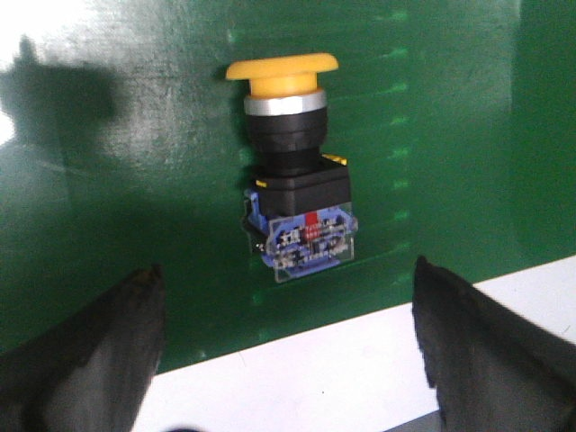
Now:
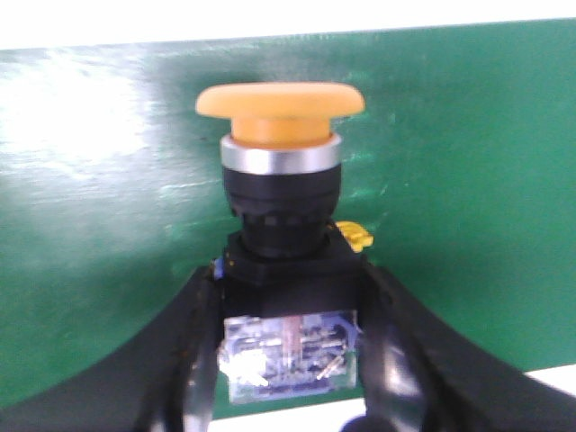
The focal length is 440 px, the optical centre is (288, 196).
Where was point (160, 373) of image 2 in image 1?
on the gripper
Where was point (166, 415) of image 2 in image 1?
on the gripper
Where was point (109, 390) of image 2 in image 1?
on the gripper
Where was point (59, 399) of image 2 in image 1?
on the gripper
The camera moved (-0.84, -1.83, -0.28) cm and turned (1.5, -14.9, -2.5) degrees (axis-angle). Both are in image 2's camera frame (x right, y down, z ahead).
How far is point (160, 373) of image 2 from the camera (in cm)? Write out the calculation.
Match in image 1: it moves with the camera, so can't triangulate
Estimated depth ≈ 7.2 cm
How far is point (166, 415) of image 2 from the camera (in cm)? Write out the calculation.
Match in image 1: it moves with the camera, so can't triangulate
Estimated depth ≈ 6.9 cm
